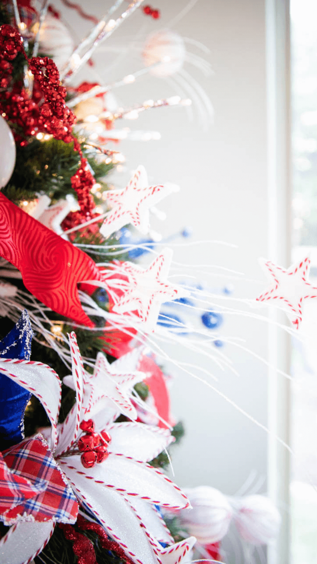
(1) Measure the white star ornament near <134, 203> for me, longest side.
A: 0.098 m
B: 0.050 m
C: 0.026 m
D: 0.191 m
Solution: A
(2) Verify: width of the white ornament sphere near <206, 514> > 0.04 m?
A: Yes
B: No
Solution: A
(3) Determine the distance from the white star with red stitching near <147, 289> to the white star ornament near <134, 203>.
A: 0.063 m
B: 0.102 m
Solution: B
(4) how wide the white star with red stitching near <147, 289> is?
A: 0.191 m
B: 0.285 m
C: 0.128 m
D: 0.086 m
Solution: D
